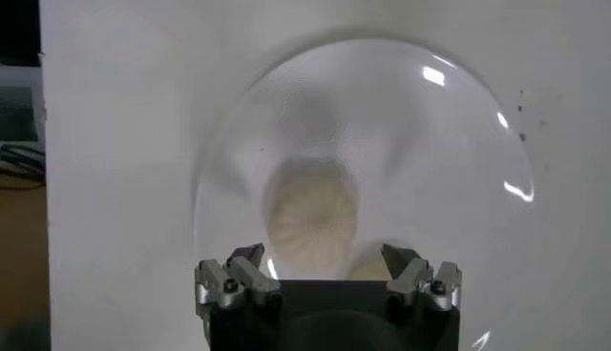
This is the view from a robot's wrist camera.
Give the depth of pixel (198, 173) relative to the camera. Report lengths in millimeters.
Estimated at 273mm.

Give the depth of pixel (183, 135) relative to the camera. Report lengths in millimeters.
Estimated at 271mm.

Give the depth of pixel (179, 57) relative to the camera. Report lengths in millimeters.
Estimated at 270mm.

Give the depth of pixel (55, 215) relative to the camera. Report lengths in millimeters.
Estimated at 257mm.

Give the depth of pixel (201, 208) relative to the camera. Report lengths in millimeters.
Estimated at 260mm.

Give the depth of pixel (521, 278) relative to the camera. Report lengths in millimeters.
Estimated at 320mm.

